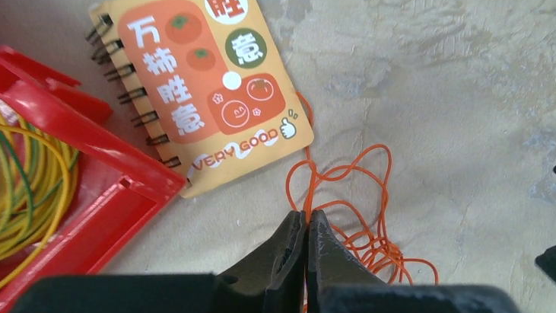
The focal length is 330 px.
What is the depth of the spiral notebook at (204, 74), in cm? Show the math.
True size ≈ 7.9 cm
Opposite edges: (134, 105), (274, 44)
Size in pixels = √((274 - 134)² + (105 - 44)²) = 153 px
Depth = focal length × true size / size in pixels = 330 × 7.9 / 153 = 17.0 cm
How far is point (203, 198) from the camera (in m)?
0.185
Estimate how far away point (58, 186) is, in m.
0.151
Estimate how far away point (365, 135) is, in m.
0.208
